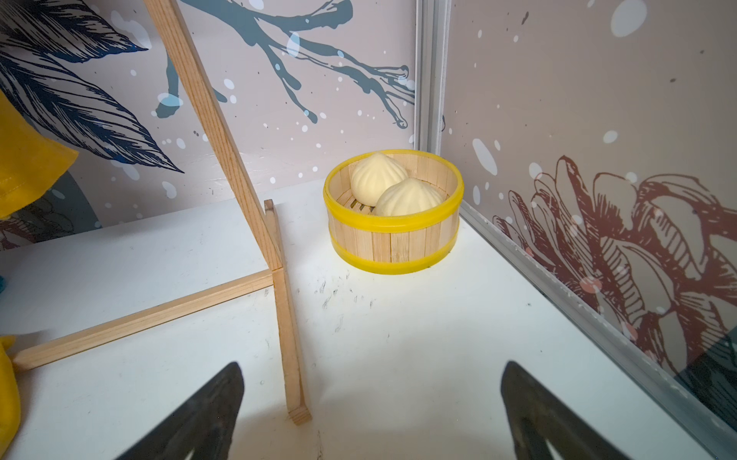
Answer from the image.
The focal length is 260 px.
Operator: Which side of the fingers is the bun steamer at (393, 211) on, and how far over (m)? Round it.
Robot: right by 0.02 m
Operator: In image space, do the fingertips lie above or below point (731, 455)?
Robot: above
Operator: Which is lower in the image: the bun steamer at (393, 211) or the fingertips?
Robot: the fingertips
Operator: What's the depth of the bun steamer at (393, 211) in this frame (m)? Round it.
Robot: ~0.26 m
